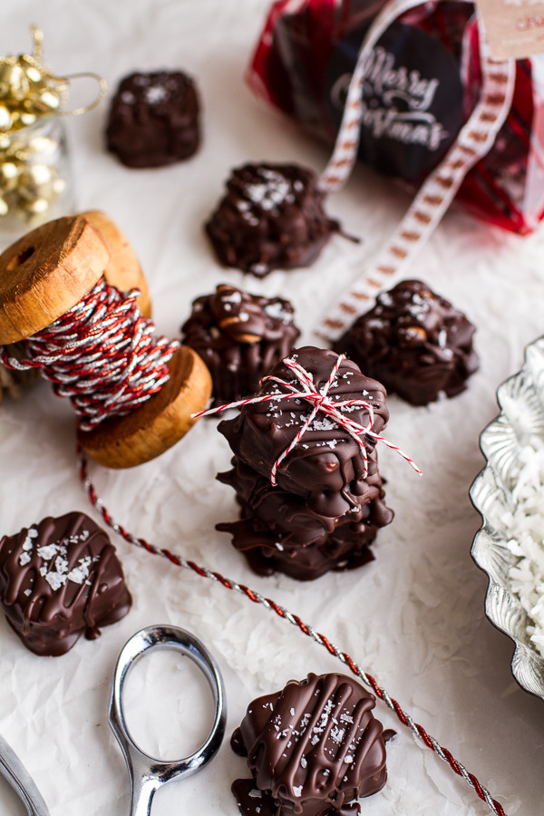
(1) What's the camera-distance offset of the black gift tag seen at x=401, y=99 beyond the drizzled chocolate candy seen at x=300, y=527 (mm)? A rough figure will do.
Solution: Approx. 95 mm
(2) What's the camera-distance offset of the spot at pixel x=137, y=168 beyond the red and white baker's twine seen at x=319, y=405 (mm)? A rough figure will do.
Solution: Approx. 159 mm
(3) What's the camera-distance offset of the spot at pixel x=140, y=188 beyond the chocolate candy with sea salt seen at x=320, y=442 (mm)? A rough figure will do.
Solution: Approx. 155 mm
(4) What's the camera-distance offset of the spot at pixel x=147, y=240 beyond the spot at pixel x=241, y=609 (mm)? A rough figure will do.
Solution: Approx. 91 mm
